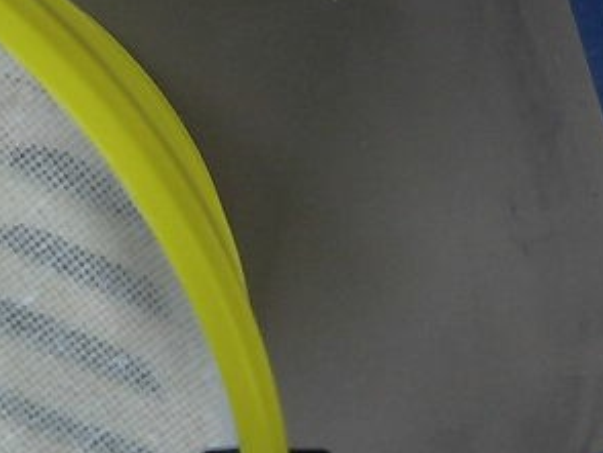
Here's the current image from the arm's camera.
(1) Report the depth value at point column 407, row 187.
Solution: 26.6 cm.
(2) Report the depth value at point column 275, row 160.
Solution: 26.1 cm.
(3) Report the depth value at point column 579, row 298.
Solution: 27.7 cm.
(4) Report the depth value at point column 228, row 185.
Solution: 26.0 cm.
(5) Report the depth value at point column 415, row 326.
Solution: 27.3 cm.
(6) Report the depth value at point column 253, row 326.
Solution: 14.2 cm.
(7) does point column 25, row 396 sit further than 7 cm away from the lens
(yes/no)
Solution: Yes.
